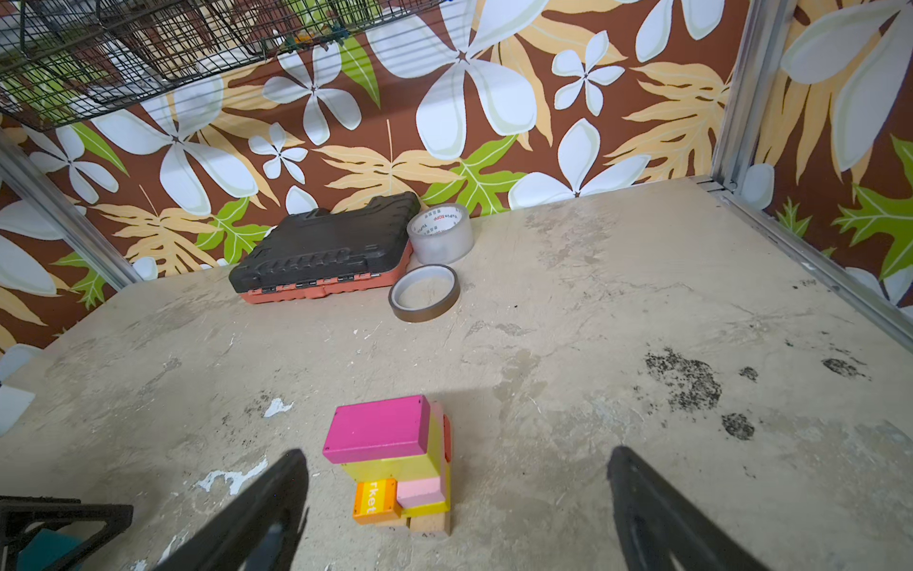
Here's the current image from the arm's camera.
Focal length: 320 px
**If the image is covered over from the bottom upward, is the amber tape roll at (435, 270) hidden before the yellow-green block at (404, 468)?
A: yes
B: no**
B: no

**Would the magenta block at (375, 431) lead if the magenta block at (375, 431) and the amber tape roll got reeled in toward the camera together?
A: yes
B: no**
A: yes

